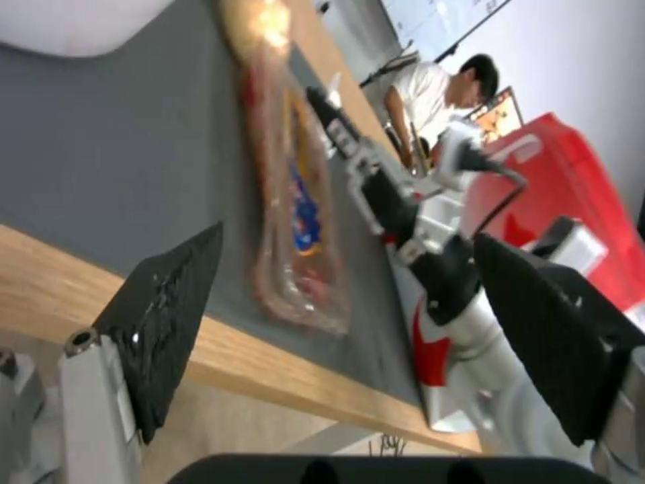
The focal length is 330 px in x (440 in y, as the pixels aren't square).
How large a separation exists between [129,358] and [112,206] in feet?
0.422

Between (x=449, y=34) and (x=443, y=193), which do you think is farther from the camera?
(x=449, y=34)

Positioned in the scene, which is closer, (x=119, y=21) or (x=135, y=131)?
(x=119, y=21)

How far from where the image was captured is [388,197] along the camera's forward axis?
263mm

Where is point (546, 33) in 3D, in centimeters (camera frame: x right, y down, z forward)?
(217.7, -153.8, 319.9)

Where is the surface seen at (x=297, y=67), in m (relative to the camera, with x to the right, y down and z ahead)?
(-0.041, -0.201, 0.503)

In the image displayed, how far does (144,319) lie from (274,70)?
271 millimetres

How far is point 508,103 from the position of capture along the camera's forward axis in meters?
1.565

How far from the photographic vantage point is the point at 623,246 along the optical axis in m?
0.334

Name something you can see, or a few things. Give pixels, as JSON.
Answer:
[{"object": "bread bag", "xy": [295, 222]}]

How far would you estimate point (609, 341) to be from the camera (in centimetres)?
7.4

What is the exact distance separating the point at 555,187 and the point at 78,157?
1.407 ft

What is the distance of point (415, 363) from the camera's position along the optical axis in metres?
0.455

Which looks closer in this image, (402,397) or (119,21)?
(119,21)

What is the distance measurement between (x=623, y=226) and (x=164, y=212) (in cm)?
42.5

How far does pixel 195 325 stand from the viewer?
10.5 cm

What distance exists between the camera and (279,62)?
1.058 ft

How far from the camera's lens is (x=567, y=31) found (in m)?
3.174
